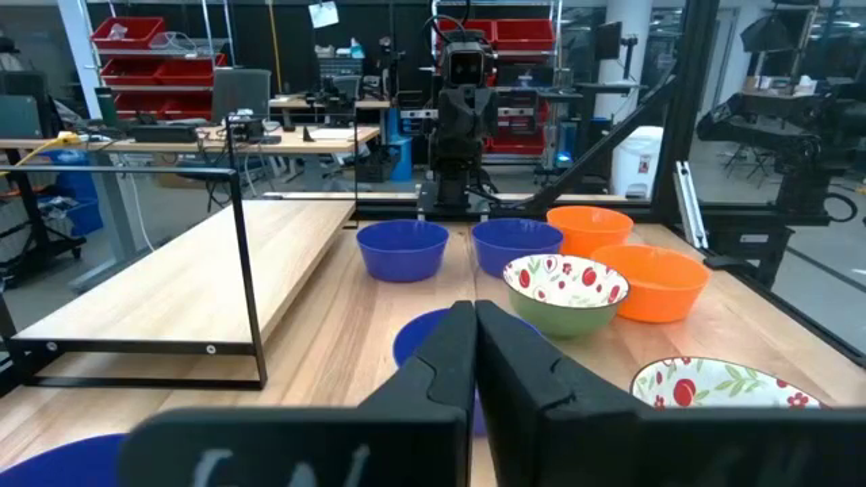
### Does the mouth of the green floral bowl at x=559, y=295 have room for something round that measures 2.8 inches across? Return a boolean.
true

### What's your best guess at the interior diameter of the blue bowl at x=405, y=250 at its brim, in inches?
approx. 4.3 inches

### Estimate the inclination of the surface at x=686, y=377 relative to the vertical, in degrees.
approx. 29°

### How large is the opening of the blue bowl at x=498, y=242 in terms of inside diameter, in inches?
approx. 4.3 inches

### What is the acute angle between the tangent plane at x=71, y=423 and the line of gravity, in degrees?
approx. 90°

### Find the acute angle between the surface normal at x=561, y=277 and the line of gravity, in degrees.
approx. 68°

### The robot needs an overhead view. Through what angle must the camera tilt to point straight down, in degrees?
approx. 70°

